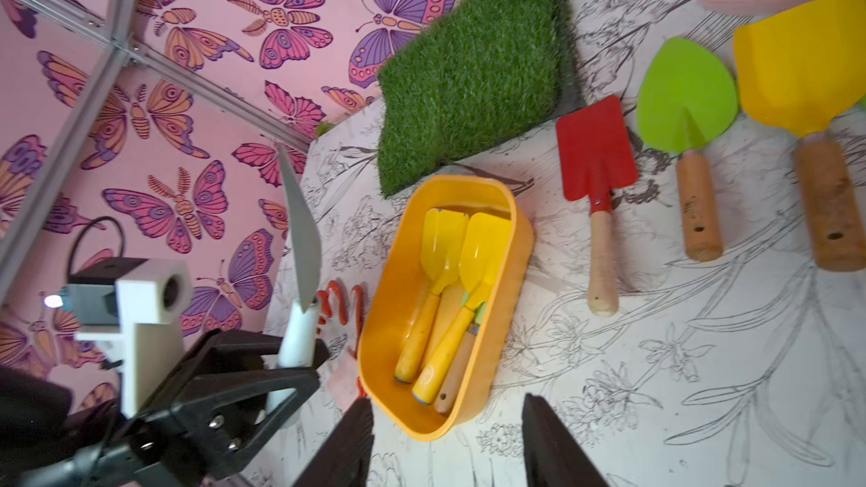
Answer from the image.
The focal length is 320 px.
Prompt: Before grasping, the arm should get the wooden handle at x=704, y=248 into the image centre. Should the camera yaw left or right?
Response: Right

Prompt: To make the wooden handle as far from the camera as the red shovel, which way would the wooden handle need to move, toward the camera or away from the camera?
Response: Away from the camera

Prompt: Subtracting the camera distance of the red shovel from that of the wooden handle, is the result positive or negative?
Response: Negative

